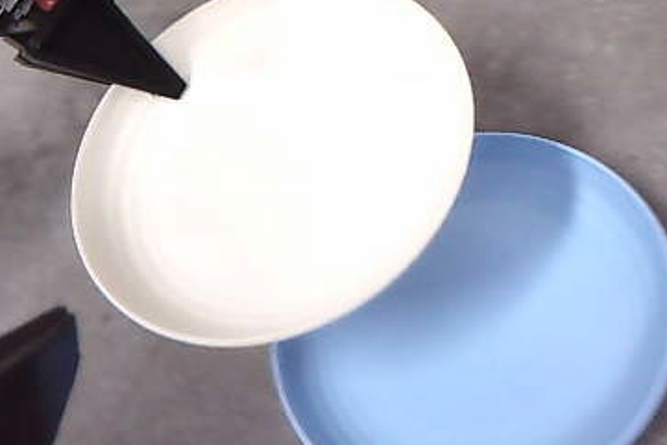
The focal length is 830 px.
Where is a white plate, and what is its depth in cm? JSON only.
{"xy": [250, 207], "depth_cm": 39.8}
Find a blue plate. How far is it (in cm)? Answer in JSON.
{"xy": [509, 366], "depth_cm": 39.9}
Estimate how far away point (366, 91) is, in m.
0.404
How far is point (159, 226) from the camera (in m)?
0.403
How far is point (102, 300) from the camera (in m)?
0.494
